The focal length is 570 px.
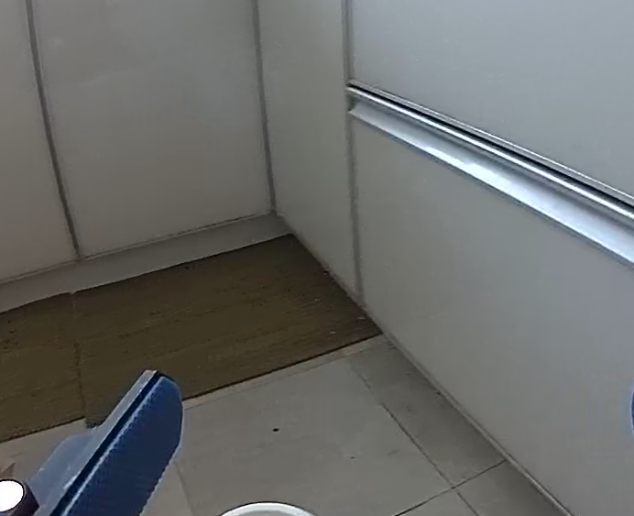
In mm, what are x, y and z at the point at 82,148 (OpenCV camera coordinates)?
(-418, -184, 924)

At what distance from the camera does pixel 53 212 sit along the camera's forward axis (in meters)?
0.952

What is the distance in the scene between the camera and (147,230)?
1.044m

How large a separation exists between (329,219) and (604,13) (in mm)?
581

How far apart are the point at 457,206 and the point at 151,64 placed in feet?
2.112

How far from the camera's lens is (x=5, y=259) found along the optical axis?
95.0 centimetres

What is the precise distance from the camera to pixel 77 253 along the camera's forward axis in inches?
39.61

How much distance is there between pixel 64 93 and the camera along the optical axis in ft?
2.851

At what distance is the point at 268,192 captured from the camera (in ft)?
3.629

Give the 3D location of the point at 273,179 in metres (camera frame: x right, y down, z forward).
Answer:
(-0.085, -0.150, 1.081)

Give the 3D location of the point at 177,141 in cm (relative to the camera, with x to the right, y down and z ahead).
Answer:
(-25.7, -20.5, 98.9)

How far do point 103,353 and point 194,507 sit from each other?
14.47 inches

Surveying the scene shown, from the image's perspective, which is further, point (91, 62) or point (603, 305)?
point (91, 62)

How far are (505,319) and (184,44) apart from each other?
0.724 meters

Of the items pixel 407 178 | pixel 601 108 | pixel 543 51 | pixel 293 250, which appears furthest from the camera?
pixel 293 250

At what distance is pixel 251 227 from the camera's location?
114.0cm

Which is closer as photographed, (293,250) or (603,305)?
(603,305)

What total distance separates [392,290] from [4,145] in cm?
70.0

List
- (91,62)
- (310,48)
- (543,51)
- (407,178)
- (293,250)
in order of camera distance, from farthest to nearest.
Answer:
1. (293,250)
2. (91,62)
3. (310,48)
4. (407,178)
5. (543,51)

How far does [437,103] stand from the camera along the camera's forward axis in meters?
0.495

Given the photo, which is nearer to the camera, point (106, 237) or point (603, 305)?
point (603, 305)

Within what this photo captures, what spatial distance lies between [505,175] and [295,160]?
540 mm

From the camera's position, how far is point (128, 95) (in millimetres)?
917
